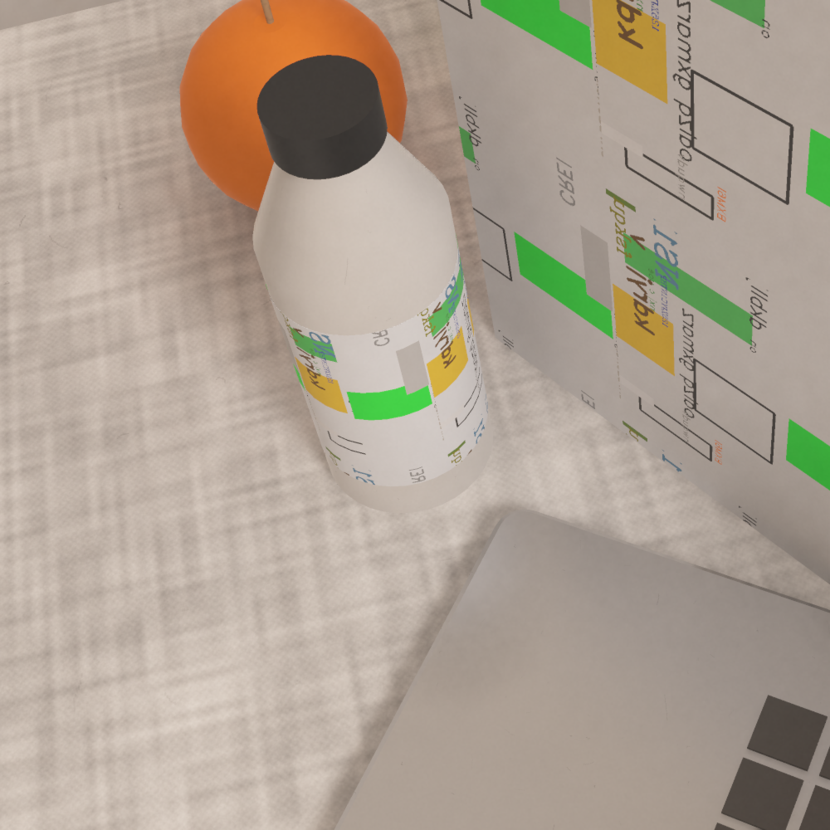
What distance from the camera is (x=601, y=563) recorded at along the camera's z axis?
0.437 meters

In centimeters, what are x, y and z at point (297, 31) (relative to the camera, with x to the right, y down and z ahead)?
(-3.8, -12.6, 50.3)

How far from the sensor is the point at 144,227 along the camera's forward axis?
562 mm

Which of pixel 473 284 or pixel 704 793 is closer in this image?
pixel 704 793

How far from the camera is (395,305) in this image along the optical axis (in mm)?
396

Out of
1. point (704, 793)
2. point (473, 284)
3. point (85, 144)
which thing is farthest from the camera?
point (85, 144)

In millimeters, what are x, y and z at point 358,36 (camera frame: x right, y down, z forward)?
(-19, -126, 510)

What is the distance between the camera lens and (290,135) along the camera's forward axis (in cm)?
36.4

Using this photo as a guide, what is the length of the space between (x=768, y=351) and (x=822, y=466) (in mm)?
37

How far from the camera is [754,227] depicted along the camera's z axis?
1.151 feet

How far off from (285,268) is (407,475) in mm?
88

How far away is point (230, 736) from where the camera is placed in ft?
1.429

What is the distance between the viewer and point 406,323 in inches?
15.86

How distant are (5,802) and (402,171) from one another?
0.689ft

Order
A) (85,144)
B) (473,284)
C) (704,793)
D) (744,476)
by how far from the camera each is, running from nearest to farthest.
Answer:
(704,793) → (744,476) → (473,284) → (85,144)

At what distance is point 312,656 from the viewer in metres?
0.447

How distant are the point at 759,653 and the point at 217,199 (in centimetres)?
26.7

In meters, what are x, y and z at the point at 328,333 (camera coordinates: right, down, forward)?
(-0.023, -0.021, 0.403)

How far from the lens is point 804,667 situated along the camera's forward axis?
1.340 ft

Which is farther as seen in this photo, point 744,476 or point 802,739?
point 744,476

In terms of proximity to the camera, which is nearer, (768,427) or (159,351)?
(768,427)

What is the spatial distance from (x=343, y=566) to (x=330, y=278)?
110 millimetres

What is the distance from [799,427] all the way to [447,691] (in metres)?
0.118
